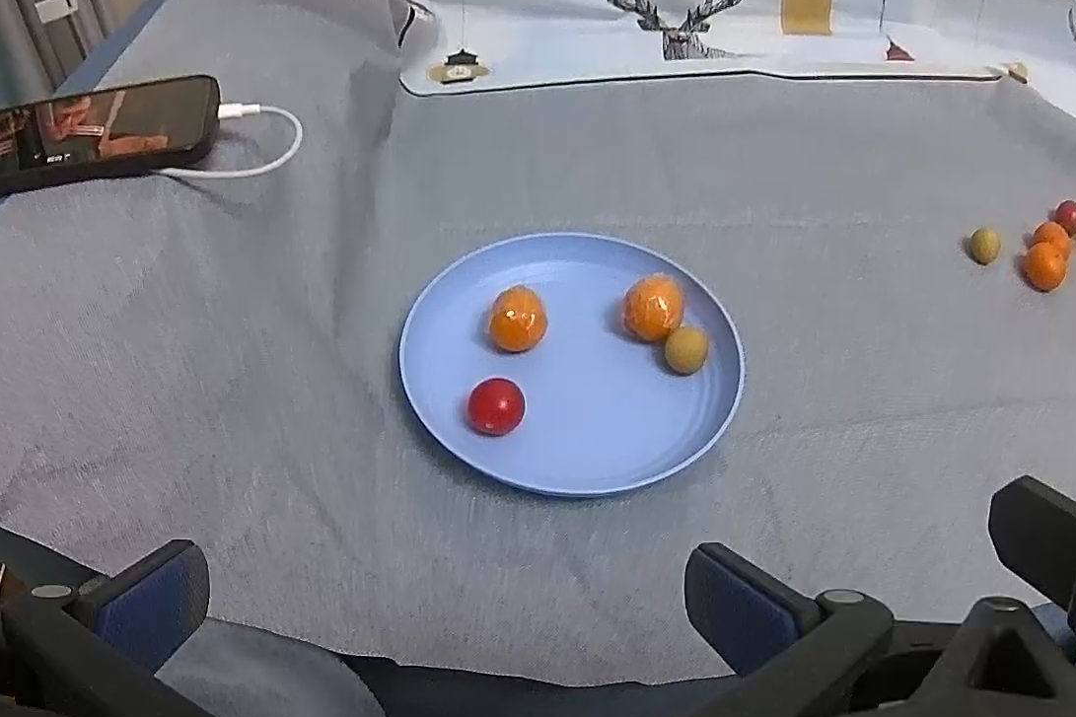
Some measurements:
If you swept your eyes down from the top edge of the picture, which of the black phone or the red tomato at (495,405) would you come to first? the black phone
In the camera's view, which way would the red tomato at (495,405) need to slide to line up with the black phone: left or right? left
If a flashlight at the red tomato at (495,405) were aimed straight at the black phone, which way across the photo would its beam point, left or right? left
